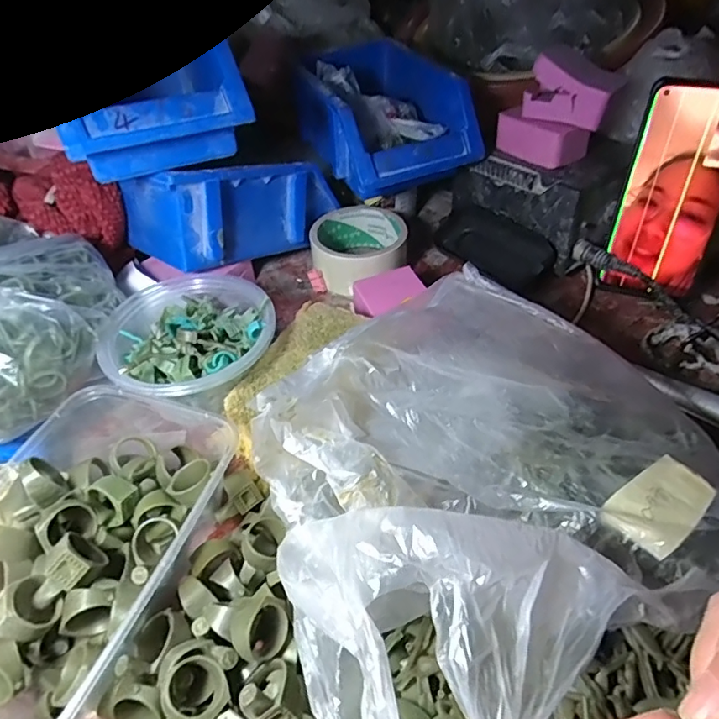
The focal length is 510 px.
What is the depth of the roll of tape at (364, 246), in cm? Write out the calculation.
Endpoints: (311, 251), (406, 251)
Actual size ≈ 8.9 cm
Size in pixels = 406 - 311 = 95 px
Depth = focal length × actual size / size in pixels = 510 × 8.9 / 95 = 47.8 cm
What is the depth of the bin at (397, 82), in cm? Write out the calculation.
Endpoints: (301, 136), (470, 91)
Actual size ≈ 16.2 cm
Size in pixels = √((470 - 301)² + (136 - 91)²) = 175 px
Depth = focal length × actual size / size in pixels = 510 × 16.2 / 175 = 47.2 cm
